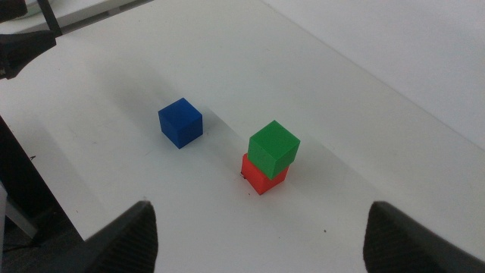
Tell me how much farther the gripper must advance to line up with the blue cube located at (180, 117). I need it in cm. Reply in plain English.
Roughly 41.3 cm ahead of the tips.
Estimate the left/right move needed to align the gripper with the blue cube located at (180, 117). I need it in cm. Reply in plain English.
10.3 cm left.
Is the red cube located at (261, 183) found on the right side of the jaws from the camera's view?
Yes
